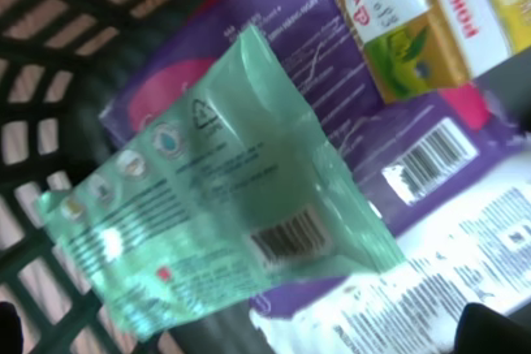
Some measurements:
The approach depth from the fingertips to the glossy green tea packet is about 61 mm.
